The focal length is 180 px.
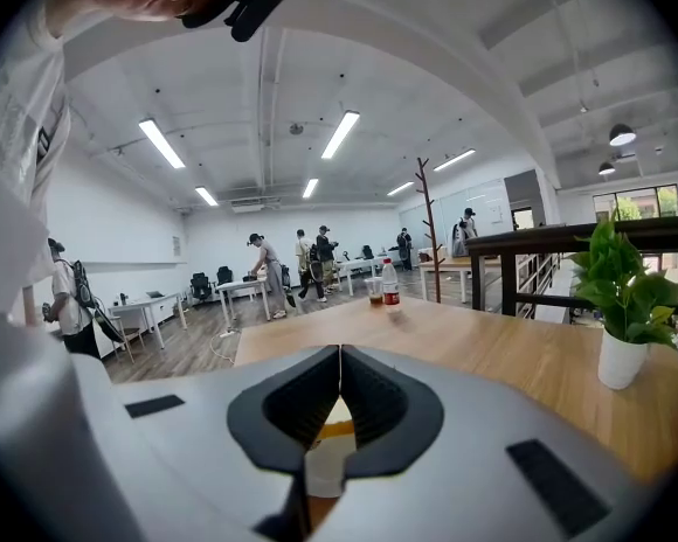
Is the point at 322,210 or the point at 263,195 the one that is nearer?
the point at 263,195

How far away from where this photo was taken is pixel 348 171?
5.037 meters

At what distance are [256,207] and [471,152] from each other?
5.982 meters

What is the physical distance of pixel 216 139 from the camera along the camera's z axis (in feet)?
7.713

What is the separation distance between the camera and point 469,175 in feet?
13.070

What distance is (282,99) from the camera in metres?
2.031

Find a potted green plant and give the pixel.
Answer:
(622, 303)

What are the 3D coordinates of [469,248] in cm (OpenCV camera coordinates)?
(55.6, -9.1, 64.6)

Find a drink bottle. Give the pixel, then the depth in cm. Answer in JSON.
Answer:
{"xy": [391, 284], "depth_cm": 69.9}

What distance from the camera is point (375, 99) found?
7.527 feet

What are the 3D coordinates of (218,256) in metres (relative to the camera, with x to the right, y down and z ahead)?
(-3.955, -0.434, 5.093)

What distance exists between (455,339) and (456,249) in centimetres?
189.9

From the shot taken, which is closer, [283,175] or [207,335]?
[207,335]

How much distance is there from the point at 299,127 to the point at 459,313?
2.743 m

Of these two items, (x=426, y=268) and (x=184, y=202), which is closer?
(x=426, y=268)

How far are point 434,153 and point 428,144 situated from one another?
674 mm

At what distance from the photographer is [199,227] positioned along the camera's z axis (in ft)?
15.711

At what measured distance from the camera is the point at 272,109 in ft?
6.480

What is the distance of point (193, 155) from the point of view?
2.508m
